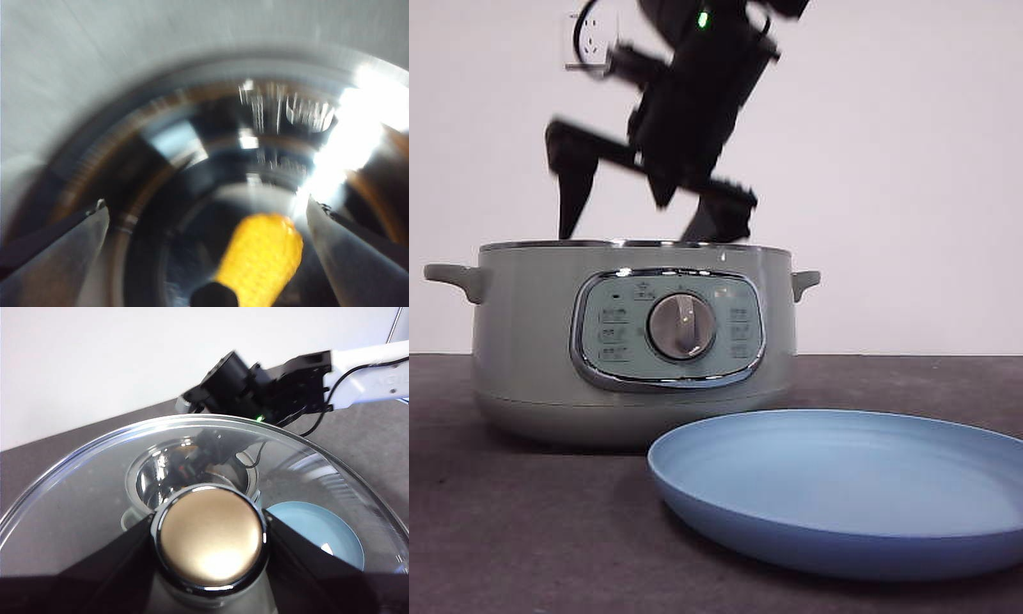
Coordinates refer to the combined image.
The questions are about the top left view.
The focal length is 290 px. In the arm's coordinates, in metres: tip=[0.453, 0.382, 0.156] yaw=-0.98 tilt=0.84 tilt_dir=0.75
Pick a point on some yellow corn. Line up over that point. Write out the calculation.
Yellow corn: at (263, 259)
Going straight down, the gripper lands at: (233, 248)
Gap right in the picture ≈ 0.023 m
Gap up in the picture ≈ -0.018 m
Picture right, in the arm's axes = (cos(yaw), sin(yaw)) = (cos(-0.98), sin(-0.98)) = (0.557, -0.830)
Picture up, in the arm's axes = (-sin(yaw), cos(yaw)) = (0.830, 0.557)
Move = gap right × picture right + gap up × picture up = 0.023 × (0.557, -0.830) + (-0.018) × (0.830, 0.557) = (-0.002, -0.029) m
Goal = tip + move = (0.453, 0.382) + (-0.002, -0.029) = (0.451, 0.353) m
Distance to move = √((-0.002)² + (-0.029)²) = 0.029 m
Lined up to begin with (within 0.02 m)? 0.029 ≥ 0.02, so no
